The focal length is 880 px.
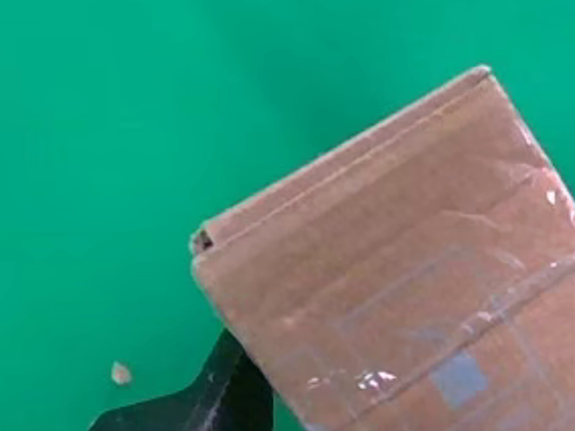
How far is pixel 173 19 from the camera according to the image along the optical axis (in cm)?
37.5

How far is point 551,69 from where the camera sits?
1.201ft

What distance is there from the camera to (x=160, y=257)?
1.224 ft

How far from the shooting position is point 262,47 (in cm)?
37.3

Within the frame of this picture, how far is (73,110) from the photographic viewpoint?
375mm

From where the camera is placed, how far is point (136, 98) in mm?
375

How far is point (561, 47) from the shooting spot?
36.6 cm

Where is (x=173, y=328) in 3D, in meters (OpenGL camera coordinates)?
(-0.044, -0.046, -0.372)

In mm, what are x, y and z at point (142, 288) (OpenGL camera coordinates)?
(-56, -30, -373)

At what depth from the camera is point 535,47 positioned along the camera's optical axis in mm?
367

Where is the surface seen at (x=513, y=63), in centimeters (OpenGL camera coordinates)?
(9.4, 6.4, -36.7)

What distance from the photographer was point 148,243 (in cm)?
37.4

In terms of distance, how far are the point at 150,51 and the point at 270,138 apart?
0.184 ft
